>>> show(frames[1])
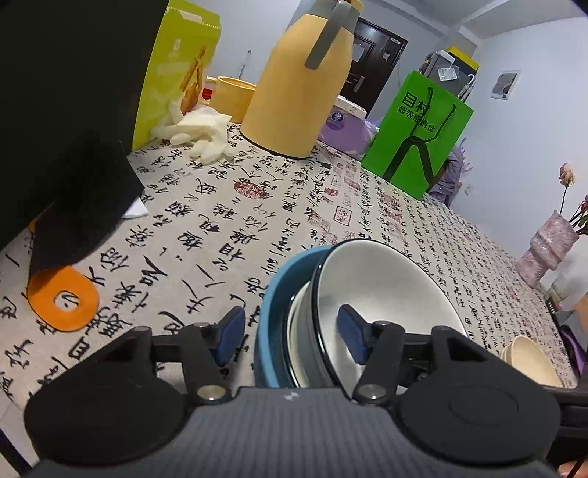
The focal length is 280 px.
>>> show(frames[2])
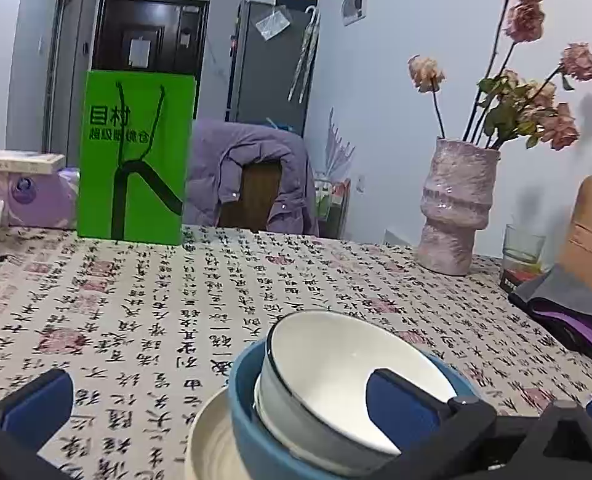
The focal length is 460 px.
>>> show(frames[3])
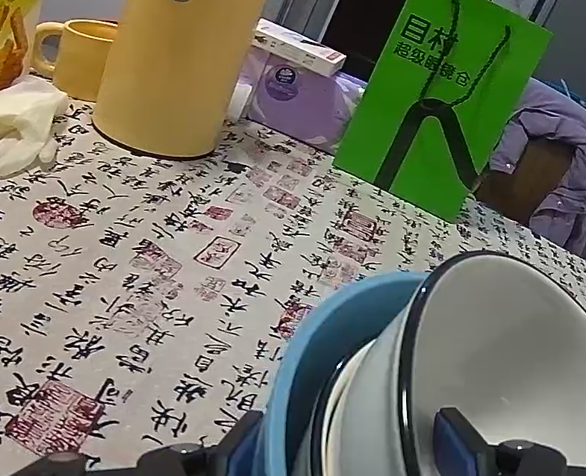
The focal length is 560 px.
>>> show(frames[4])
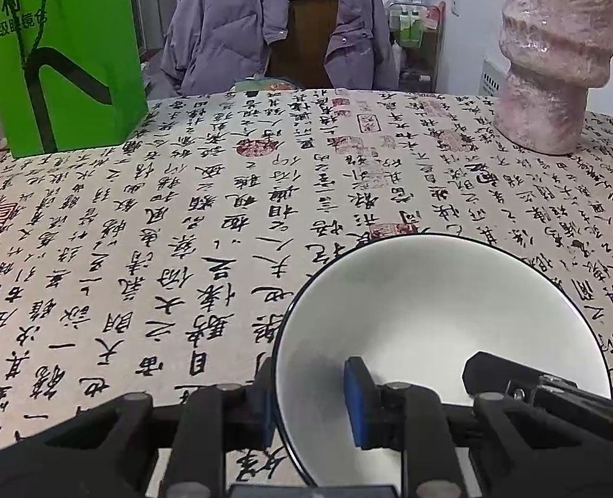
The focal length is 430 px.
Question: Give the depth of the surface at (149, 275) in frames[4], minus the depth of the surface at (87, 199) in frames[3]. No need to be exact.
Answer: -15 cm

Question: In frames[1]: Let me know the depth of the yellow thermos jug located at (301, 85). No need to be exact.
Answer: 37 cm

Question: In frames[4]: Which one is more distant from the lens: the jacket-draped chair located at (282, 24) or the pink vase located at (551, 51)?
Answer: The jacket-draped chair

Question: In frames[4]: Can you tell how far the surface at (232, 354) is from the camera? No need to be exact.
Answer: 24 cm

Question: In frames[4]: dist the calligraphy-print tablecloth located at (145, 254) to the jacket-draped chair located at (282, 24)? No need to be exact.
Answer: 86 cm

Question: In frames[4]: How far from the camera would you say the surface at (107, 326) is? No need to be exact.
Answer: 26 cm

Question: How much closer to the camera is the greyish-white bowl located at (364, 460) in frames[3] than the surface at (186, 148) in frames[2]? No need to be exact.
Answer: 59 cm

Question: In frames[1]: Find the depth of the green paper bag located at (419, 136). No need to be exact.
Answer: 55 cm

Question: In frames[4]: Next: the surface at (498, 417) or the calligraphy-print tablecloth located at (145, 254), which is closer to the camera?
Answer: The surface at (498, 417)

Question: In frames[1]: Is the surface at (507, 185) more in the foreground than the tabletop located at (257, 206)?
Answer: No

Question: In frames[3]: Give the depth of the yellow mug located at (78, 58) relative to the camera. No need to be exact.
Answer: 59 cm

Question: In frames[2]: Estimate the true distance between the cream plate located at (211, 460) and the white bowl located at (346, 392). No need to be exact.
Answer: 9 cm

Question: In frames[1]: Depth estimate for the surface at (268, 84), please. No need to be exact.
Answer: 39 cm

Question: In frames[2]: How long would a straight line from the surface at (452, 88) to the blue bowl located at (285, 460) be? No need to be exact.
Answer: 152 cm

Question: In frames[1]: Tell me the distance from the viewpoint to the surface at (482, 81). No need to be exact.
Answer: 200 cm

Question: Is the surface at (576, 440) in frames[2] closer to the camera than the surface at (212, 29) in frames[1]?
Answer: Yes

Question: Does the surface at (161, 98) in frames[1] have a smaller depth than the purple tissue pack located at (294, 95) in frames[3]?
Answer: Yes

